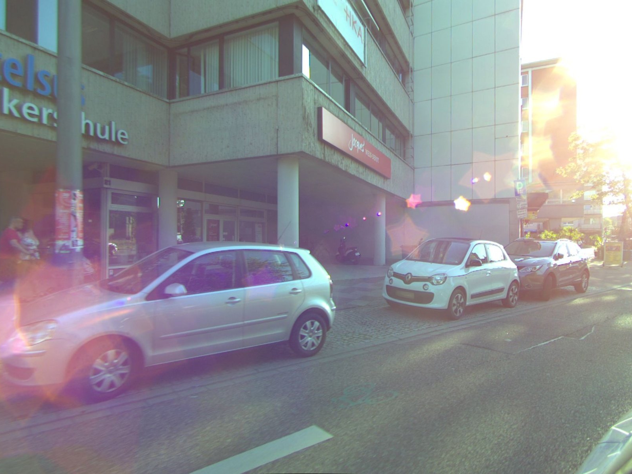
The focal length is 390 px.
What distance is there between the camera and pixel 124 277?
507cm

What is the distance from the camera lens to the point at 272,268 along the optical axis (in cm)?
562

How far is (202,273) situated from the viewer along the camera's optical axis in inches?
227

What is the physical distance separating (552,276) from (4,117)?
1340 cm

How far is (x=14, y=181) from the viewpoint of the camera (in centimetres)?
1303

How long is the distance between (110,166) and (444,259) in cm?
1004

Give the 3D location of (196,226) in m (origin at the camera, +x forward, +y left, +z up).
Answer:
(15.38, 4.70, 0.40)

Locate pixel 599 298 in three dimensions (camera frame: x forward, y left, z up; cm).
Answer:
(1042, -742, -153)

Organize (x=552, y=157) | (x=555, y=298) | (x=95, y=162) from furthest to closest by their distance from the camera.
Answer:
(x=552, y=157) > (x=95, y=162) > (x=555, y=298)

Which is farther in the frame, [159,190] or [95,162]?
[159,190]

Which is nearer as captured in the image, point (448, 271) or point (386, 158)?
point (448, 271)

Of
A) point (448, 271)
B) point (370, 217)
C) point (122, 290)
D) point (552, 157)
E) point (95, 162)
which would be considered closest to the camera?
point (122, 290)

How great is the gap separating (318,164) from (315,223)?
1497 centimetres

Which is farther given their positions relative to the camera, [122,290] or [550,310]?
[550,310]

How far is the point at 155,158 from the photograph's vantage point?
1172 cm

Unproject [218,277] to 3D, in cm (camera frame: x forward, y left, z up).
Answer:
(570, 142, -56)

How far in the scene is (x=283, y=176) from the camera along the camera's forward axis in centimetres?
1097

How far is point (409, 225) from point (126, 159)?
662 inches

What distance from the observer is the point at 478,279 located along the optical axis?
8.17 meters

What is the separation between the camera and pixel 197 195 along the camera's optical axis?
1514 cm

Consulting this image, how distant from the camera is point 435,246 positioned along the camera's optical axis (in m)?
8.72

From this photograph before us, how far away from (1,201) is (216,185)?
7365 mm

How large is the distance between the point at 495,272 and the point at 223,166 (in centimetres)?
856
